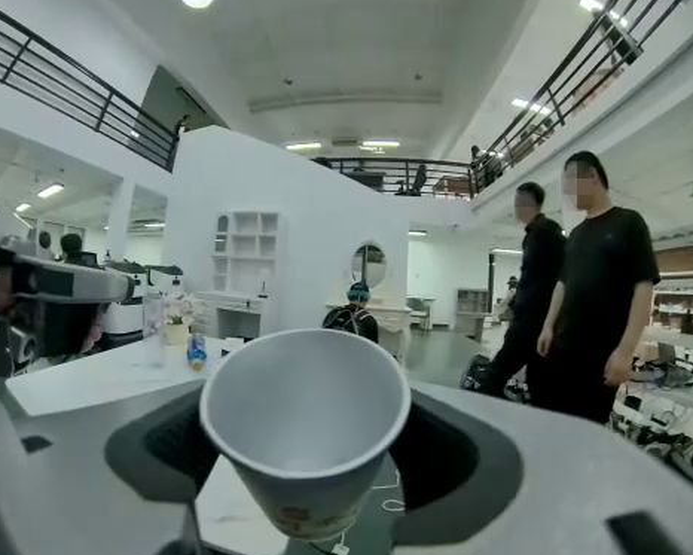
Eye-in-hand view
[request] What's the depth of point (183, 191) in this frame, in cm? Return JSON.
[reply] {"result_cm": 305.8}
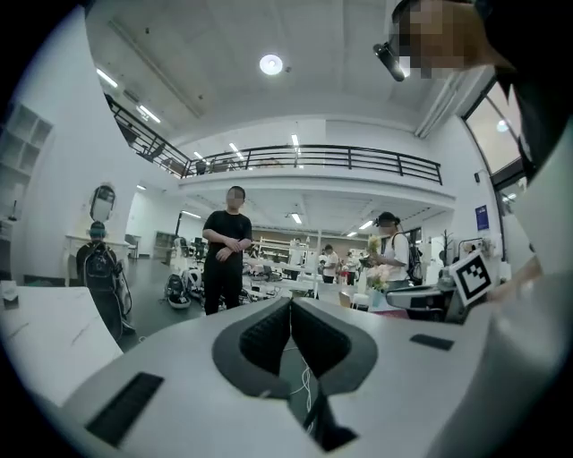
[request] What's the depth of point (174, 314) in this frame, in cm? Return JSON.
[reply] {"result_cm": 126.9}
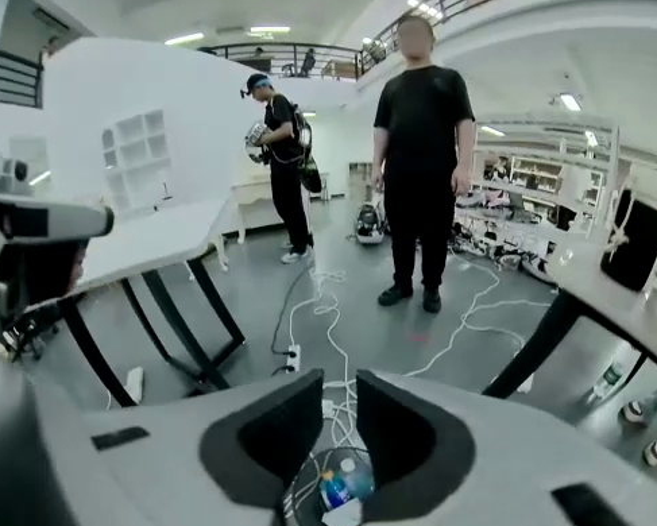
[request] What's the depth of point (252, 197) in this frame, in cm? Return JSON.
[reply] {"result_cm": 248.1}
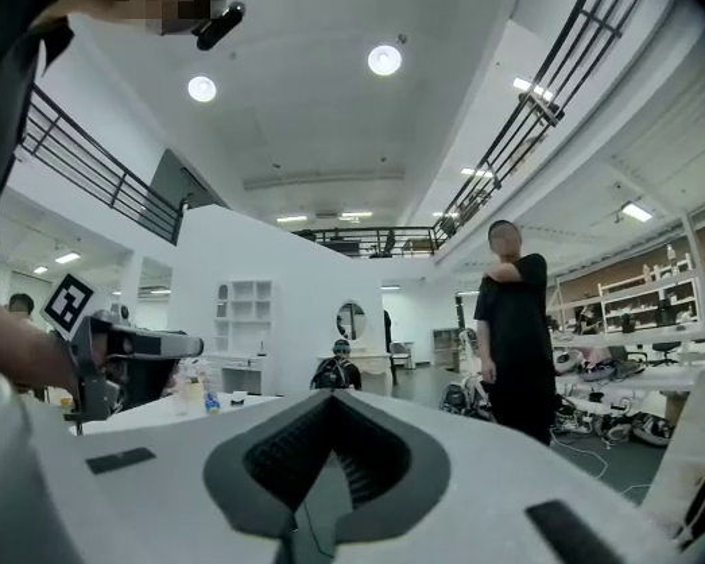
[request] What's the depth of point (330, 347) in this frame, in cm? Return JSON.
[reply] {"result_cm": 301.8}
